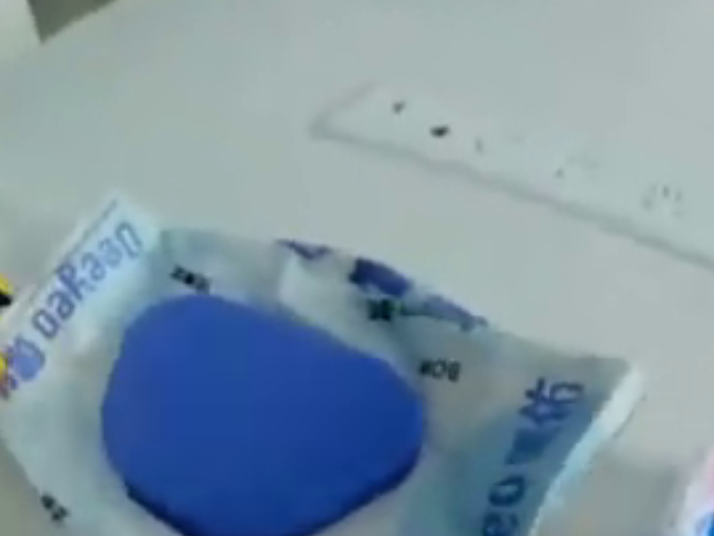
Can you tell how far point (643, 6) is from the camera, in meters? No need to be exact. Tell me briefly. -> The estimated depth of point (643, 6) from the camera is 0.43m.
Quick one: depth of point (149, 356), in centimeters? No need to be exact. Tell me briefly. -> The camera is separated from point (149, 356) by 18cm.
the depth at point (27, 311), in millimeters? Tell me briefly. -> Point (27, 311) has a depth from the camera of 187mm.
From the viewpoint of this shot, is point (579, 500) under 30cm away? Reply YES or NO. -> YES
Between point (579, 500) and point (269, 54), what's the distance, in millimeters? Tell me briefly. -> The 3D distance between point (579, 500) and point (269, 54) comes to 338mm.
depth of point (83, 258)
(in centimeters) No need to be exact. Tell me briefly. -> The distance from the camera to point (83, 258) is 20cm.
